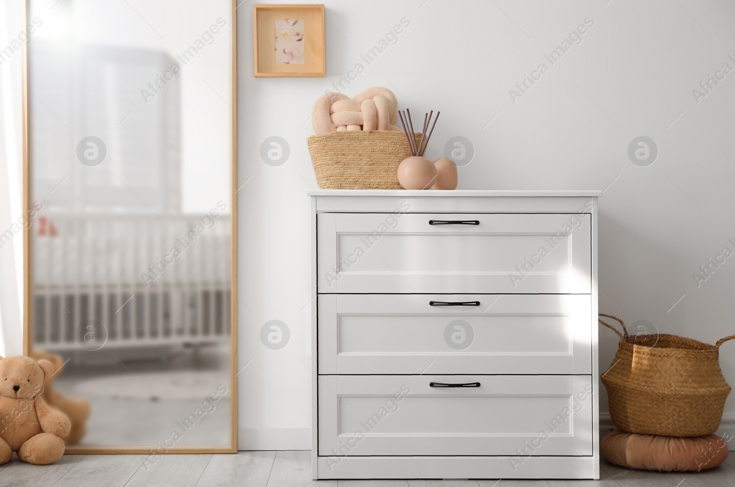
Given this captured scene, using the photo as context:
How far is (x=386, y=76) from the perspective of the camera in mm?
2016

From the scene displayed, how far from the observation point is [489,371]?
5.45 ft

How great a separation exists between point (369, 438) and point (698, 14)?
206 cm

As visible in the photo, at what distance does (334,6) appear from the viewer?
6.59 ft

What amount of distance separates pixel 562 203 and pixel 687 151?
795 mm

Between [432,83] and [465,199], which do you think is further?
[432,83]

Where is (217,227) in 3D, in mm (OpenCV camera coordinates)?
(-576, -62, 1971)

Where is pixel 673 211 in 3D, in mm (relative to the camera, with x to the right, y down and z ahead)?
(1225, -127, 2047)

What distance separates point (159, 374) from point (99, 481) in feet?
1.31

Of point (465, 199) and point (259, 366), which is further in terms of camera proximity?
point (259, 366)

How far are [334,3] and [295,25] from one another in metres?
0.18

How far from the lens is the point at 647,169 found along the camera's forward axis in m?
2.04

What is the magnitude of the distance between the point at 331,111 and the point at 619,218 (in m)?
1.22

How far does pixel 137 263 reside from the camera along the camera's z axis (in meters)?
1.96

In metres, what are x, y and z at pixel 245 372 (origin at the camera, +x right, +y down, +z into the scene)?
(-0.47, 0.50, 1.99)

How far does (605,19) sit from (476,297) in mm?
1275

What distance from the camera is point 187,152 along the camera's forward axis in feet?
6.43

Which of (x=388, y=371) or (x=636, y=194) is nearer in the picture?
(x=388, y=371)

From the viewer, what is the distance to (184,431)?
193 centimetres

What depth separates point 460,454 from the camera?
167 cm

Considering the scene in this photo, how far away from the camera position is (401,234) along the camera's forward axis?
1.66m
